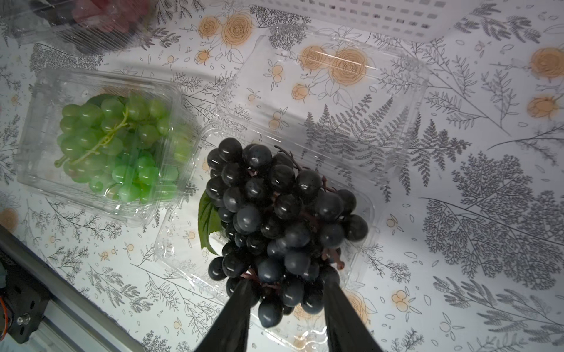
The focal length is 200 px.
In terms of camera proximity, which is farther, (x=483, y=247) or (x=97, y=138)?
(x=97, y=138)

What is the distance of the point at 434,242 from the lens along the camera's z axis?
18.2 cm

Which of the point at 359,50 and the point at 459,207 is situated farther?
the point at 359,50

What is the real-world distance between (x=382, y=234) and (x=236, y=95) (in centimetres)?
22.0

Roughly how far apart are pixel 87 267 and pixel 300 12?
0.428m

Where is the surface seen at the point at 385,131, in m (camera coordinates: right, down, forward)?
(0.107, -0.045, 0.208)

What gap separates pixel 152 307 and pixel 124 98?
0.766 feet

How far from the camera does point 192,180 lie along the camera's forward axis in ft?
0.794

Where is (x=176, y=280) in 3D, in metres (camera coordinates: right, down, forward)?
(-0.128, 0.114, 0.233)

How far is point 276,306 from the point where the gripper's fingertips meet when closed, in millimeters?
31

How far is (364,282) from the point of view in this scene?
0.649 feet

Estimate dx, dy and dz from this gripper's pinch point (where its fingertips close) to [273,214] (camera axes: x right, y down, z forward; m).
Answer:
(-0.008, -0.027, 0.041)

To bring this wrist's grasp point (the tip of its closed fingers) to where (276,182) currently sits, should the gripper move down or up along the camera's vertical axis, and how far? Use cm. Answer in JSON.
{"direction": "up", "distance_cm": 4.7}

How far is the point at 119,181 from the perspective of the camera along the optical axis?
20.7cm

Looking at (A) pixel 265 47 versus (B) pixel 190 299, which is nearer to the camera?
(B) pixel 190 299

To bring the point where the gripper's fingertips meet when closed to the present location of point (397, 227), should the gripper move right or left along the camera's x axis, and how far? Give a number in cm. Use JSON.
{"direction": "right", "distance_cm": 11.1}

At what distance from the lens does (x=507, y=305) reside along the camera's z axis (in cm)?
16.0

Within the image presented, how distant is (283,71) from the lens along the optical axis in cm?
24.2

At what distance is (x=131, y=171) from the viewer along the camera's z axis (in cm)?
20.6

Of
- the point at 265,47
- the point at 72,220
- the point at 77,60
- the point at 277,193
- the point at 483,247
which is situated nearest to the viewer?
the point at 277,193

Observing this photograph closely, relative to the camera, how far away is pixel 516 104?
0.174m

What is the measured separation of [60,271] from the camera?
11.16 inches

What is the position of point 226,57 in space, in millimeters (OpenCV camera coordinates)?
(-74, -145, 254)

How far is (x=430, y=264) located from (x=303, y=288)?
0.137 meters

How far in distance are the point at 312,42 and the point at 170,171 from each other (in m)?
0.222

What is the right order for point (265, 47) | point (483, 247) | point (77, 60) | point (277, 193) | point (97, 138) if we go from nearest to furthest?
1. point (277, 193)
2. point (483, 247)
3. point (97, 138)
4. point (265, 47)
5. point (77, 60)

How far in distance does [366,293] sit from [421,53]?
0.236 m
